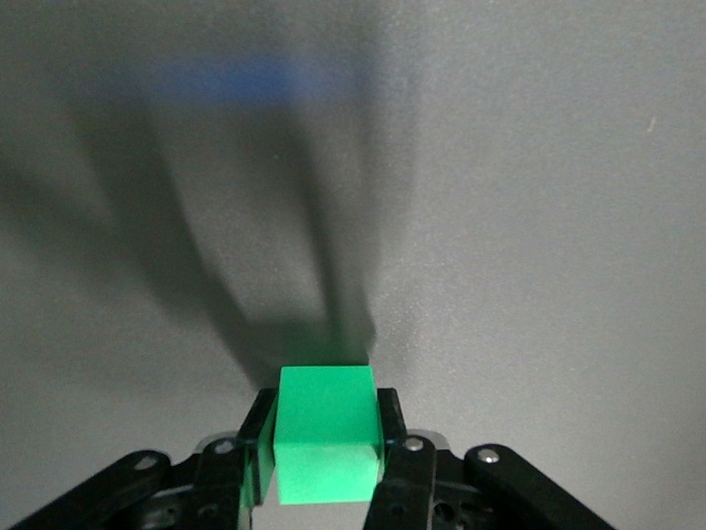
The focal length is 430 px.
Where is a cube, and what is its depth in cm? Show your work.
Pixel: (325, 431)
Endpoints: (328, 366), (328, 502)
Size in pixels = 502 - 366 = 136 px
Actual size ~ 4.5 cm
Distance = focal length * actual size / size in pixels = 430 * 4.5 / 136 = 14.2 cm
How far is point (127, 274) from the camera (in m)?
0.129
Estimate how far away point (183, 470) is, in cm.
11.4
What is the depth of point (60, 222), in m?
0.117
